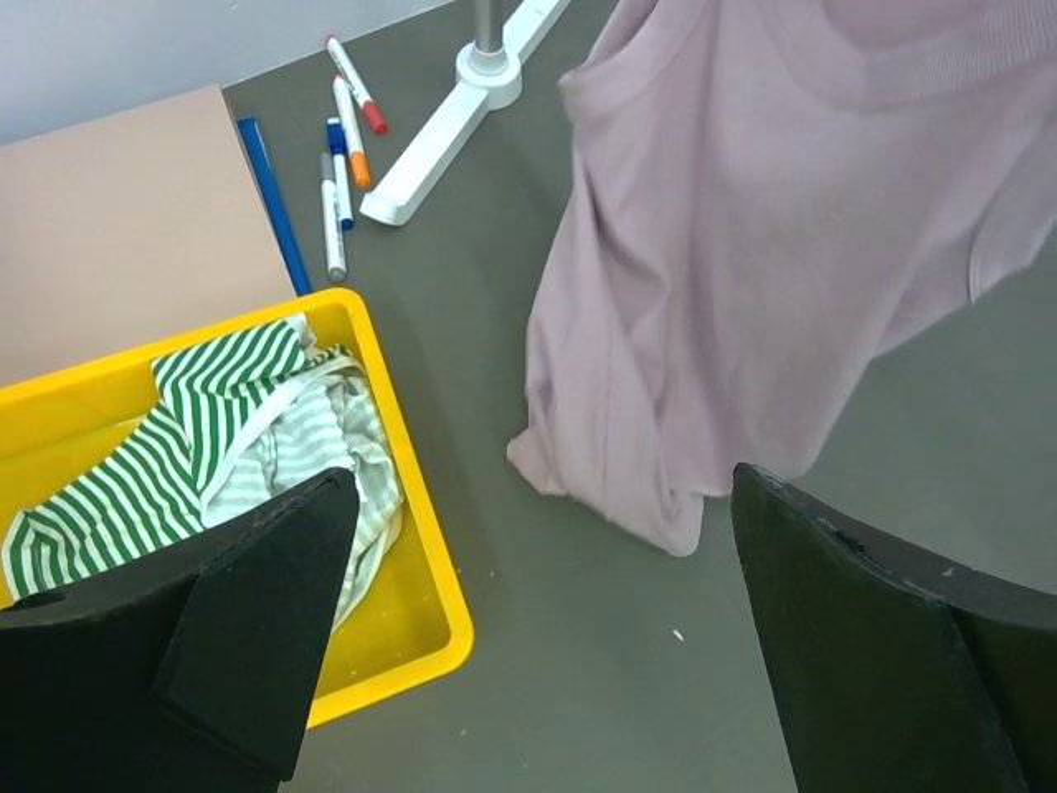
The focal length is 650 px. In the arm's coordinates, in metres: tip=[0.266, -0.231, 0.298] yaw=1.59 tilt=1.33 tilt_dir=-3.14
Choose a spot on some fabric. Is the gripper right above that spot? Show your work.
Fabric: pixel (258, 412)
Spot straight below the gripper: (525, 629)
Error right in the image ≈ -0.164 m
Error up in the image ≈ 0.114 m
Image right, in the arm's axes = (cos(yaw), sin(yaw)) = (cos(1.59), sin(1.59)) = (-0.019, 1.000)
Image up, in the arm's axes = (-sin(yaw), cos(yaw)) = (-1.000, -0.019)
Move = error right × image right + error up × image up = -0.164 × (-0.019, 1.000) + 0.114 × (-1.000, -0.019) = (-0.111, -0.166) m
Target = tip + move = (0.266, -0.231) + (-0.111, -0.166) = (0.155, -0.397) m
Distance to move = √((-0.111)² + (-0.166)²) = 0.200 m
Lined up (within 0.02 m)? 0.200 ≥ 0.02, so no
